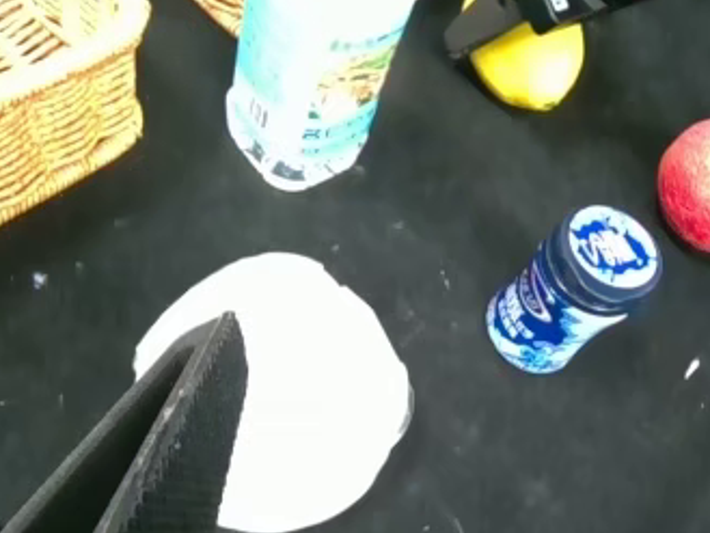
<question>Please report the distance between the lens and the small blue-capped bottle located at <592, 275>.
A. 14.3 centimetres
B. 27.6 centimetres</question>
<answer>B</answer>
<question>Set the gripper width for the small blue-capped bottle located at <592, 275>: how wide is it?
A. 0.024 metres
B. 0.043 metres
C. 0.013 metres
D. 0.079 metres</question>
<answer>B</answer>
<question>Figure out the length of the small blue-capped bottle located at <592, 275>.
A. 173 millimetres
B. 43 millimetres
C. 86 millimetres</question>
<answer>C</answer>
